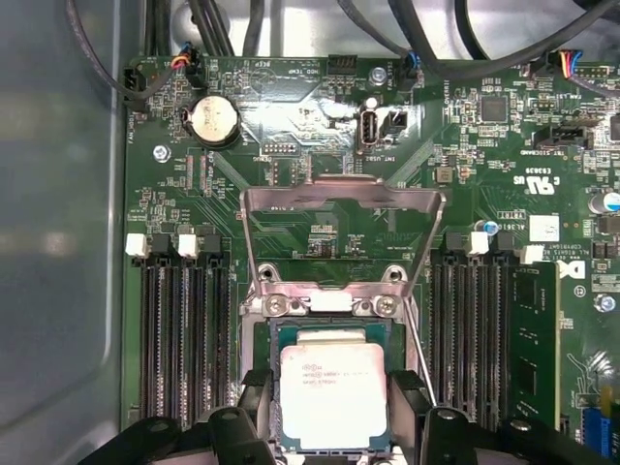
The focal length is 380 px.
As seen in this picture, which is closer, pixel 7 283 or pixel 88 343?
pixel 7 283

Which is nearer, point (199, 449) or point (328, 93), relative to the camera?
point (199, 449)

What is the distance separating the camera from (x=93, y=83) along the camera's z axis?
14.8cm

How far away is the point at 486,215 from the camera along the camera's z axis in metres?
0.169

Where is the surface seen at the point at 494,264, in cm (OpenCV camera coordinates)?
(7.7, 1.2, 15.9)

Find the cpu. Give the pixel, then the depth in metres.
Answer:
(334, 391), 0.158 metres

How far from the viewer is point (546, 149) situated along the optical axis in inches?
6.68

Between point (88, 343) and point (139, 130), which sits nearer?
point (88, 343)

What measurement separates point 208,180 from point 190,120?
26mm

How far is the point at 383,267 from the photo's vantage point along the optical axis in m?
0.169

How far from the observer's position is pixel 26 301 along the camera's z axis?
0.114 metres

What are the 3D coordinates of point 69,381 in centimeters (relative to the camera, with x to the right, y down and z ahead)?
(-8.6, 5.1, 13.5)

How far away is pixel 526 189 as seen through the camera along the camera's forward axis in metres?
0.170

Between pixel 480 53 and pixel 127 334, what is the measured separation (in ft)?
0.666

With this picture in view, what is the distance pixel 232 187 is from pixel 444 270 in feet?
0.325

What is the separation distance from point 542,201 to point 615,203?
0.090 ft

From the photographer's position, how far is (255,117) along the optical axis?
6.68 inches

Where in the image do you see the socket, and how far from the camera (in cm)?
[329,303], 16.0 cm

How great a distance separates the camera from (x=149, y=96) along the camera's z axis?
6.21 inches
